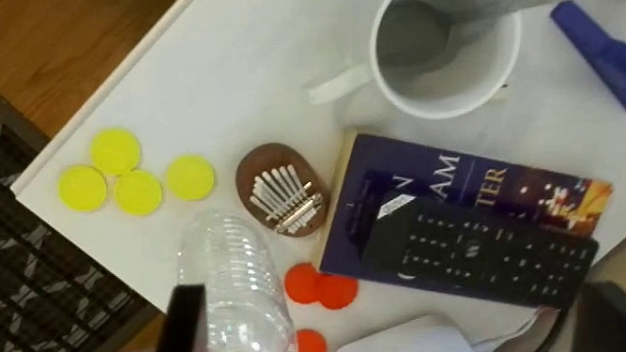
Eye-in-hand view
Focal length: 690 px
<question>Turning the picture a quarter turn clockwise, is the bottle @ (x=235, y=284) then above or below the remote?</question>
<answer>above</answer>
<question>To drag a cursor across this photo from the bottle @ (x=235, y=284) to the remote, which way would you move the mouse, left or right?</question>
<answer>right</answer>
